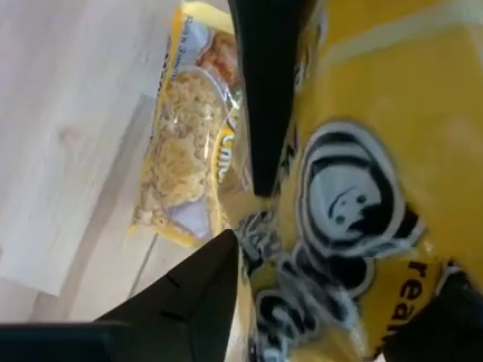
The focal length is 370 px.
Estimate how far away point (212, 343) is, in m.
0.077
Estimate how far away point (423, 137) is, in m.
0.068
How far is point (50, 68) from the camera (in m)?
0.222
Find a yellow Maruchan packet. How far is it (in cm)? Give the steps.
Pixel: (412, 190)
Edges: (303, 26), (434, 295)
Apparent size = sqrt((434 - 303)**2 + (295 - 26)**2) = 299 px
True size ~ 5.9 cm
Distance from the camera = focal length * true size / apparent size = 370 * 5.9 / 299 = 7.3 cm
